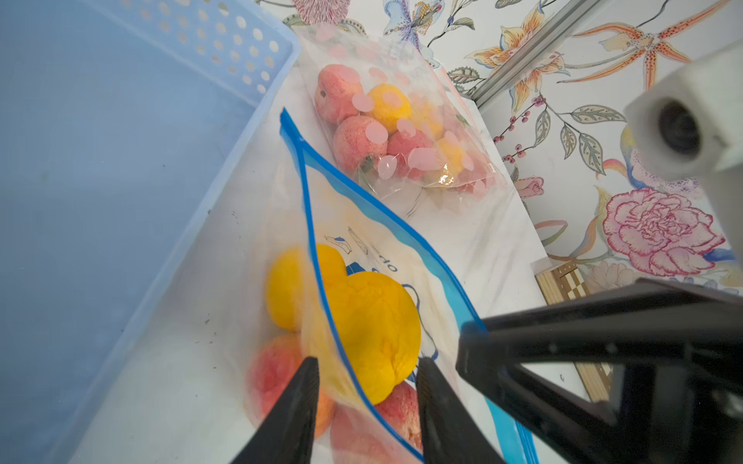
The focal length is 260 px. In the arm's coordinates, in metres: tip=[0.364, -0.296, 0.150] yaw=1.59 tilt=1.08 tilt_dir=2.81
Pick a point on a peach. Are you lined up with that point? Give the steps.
Peach: pixel (339, 81)
Spot straight below the gripper: (270, 378)
Error right in the image ≈ 0.012 m
Error up in the image ≈ 0.271 m
Image right, in the arm's axes = (cos(yaw), sin(yaw)) = (cos(1.59), sin(1.59)) = (-0.019, 1.000)
Image up, in the arm's axes = (-sin(yaw), cos(yaw)) = (-1.000, -0.019)
Move = error right * image right + error up * image up = 0.012 * (-0.019, 1.000) + 0.271 * (-1.000, -0.019) = (-0.271, 0.007) m
Goal = tip + move = (0.364, -0.296) + (-0.271, 0.007) = (0.093, -0.289) m
Length of the move = sqrt((-0.271)^2 + 0.007^2) = 0.271 m
Lined up (within 0.02 m)? 0.271 >= 0.02, so no
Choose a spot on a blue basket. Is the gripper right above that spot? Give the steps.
Blue basket: pixel (127, 129)
Spot straight below the gripper: (270, 378)
Error right in the image ≈ -0.141 m
Error up in the image ≈ 0.161 m
Image right, in the arm's axes = (cos(yaw), sin(yaw)) = (cos(1.59), sin(1.59)) = (-0.019, 1.000)
Image up, in the arm's axes = (-sin(yaw), cos(yaw)) = (-1.000, -0.019)
Move = error right * image right + error up * image up = -0.141 * (-0.019, 1.000) + 0.161 * (-1.000, -0.019) = (-0.158, -0.144) m
Goal = tip + move = (0.364, -0.296) + (-0.158, -0.144) = (0.206, -0.440) m
Length of the move = sqrt((-0.158)^2 + (-0.144)^2) = 0.214 m
Lined up (within 0.02 m)? 0.214 >= 0.02, so no
